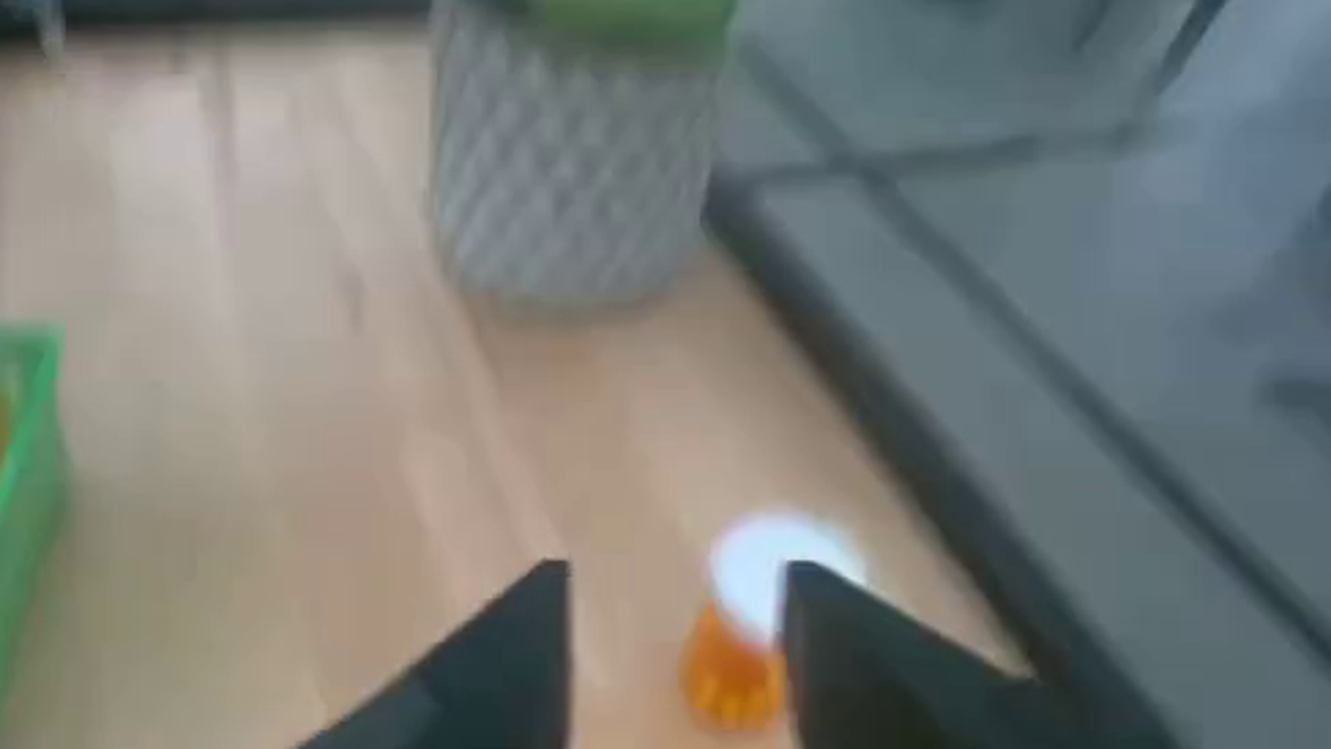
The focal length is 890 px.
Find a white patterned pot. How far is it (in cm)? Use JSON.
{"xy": [575, 124], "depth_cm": 34.1}
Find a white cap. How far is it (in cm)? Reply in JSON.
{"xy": [774, 537], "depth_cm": 26.8}
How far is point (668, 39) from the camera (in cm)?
32.2
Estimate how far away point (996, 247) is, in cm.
223.6
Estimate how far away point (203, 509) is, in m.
0.323
